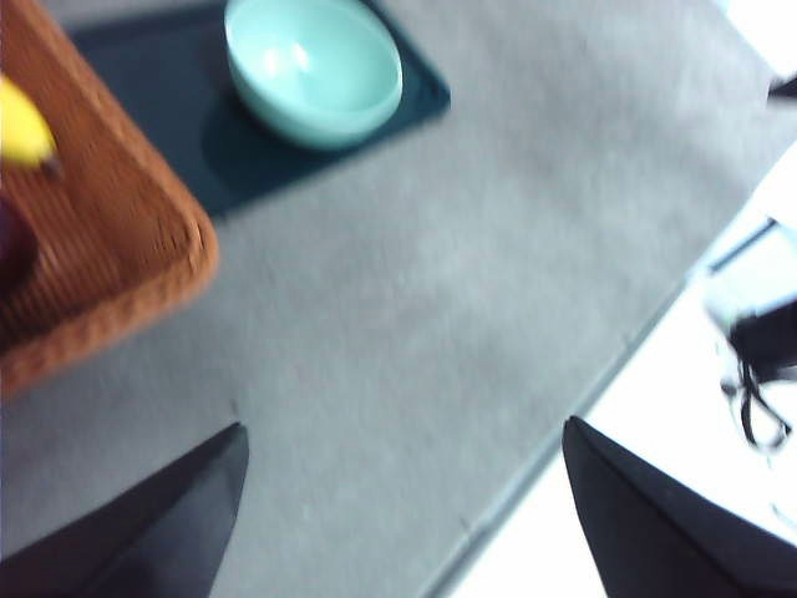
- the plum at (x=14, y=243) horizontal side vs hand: Left.
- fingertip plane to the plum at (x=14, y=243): 14.1 centimeters.
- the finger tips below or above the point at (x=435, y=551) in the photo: Above.
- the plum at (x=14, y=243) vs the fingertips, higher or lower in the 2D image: Higher.
